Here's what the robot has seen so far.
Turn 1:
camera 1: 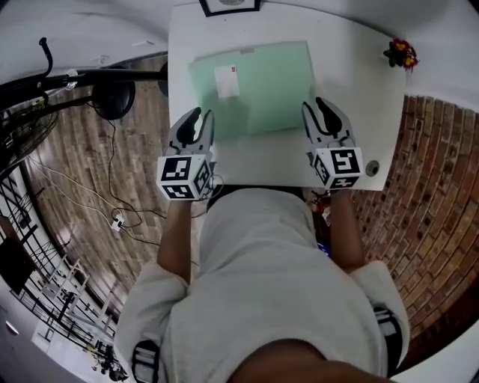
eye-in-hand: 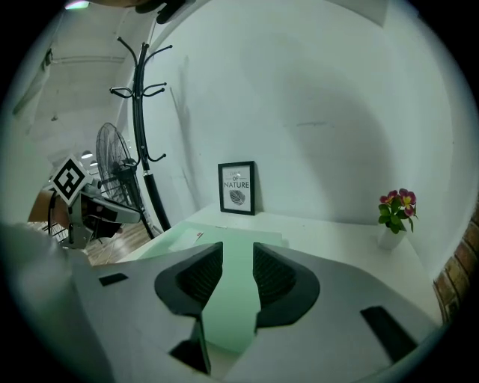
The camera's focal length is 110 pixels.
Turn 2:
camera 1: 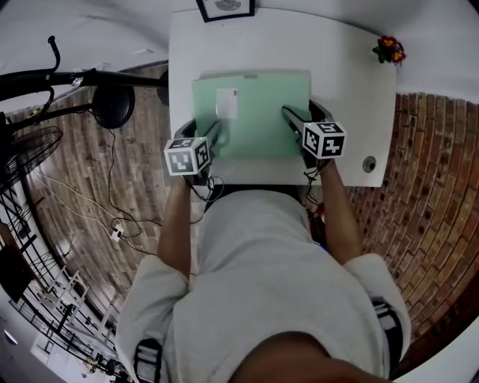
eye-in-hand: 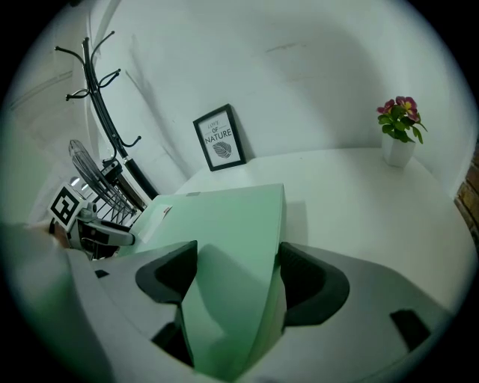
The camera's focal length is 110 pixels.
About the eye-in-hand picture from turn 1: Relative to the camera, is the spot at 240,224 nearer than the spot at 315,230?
no
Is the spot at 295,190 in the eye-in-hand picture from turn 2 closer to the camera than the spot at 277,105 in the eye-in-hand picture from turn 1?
yes
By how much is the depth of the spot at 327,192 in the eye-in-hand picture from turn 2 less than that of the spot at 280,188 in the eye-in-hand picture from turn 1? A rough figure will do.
8 inches
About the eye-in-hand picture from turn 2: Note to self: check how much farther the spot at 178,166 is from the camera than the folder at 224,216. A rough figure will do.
20 inches
